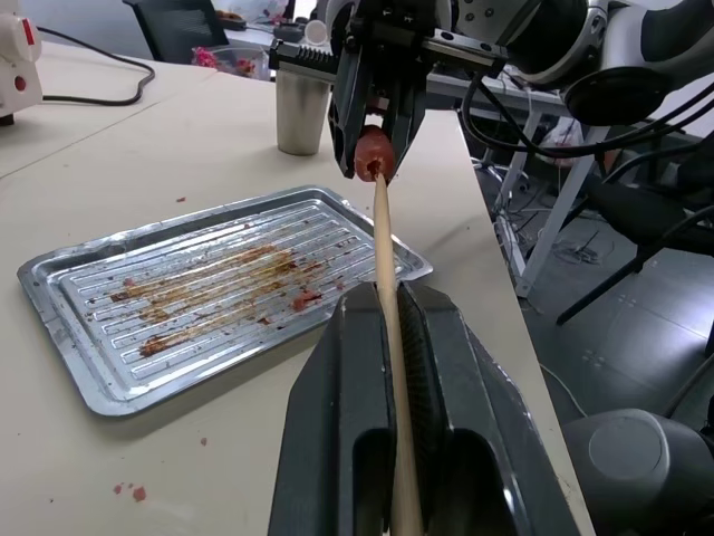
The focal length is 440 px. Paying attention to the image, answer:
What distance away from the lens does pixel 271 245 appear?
0.327 m

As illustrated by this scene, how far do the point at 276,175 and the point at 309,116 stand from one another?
7.5cm

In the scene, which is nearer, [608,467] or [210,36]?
[608,467]

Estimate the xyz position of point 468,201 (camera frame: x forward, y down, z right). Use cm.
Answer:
(46.5, -7.3, 11.9)

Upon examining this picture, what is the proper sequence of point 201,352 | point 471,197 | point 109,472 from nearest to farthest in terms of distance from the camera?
point 109,472
point 201,352
point 471,197

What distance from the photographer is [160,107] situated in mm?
574

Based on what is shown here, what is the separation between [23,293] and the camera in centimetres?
25.5

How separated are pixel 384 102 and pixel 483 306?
165mm

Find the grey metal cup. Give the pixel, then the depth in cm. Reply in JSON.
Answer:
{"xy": [304, 109], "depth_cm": 45.5}

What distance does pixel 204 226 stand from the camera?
1.081 feet

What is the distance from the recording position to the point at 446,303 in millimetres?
80

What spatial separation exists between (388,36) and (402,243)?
0.167m

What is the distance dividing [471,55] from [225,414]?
8.40 inches

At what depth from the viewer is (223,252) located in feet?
1.012

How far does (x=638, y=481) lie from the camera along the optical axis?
0.317 metres

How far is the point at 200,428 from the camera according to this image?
20.1 centimetres

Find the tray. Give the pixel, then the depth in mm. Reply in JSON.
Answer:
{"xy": [67, 324], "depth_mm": 231}

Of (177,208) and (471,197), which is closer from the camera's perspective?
(177,208)

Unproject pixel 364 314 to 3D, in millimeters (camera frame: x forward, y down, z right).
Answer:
(77, 8, 1)
